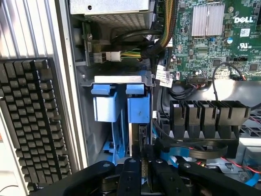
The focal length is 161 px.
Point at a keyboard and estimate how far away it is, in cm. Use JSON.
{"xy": [37, 123], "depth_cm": 33.3}
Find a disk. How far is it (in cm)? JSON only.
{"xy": [138, 109], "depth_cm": 15.8}
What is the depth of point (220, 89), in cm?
28.9
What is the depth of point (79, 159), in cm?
17.0
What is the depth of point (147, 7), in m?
0.121
